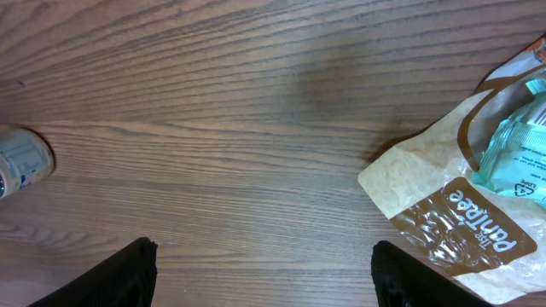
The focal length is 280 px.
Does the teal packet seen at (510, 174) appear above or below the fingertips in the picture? above
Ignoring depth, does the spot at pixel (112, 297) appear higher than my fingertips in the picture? no
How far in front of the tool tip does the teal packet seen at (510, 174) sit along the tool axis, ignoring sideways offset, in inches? 3.2 in
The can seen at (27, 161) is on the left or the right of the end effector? left
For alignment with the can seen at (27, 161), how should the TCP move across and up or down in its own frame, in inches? left 10.8 in; down 2.6 in
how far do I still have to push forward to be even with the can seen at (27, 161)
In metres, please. 0.202 m
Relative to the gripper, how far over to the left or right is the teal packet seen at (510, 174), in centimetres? right 15.2 cm
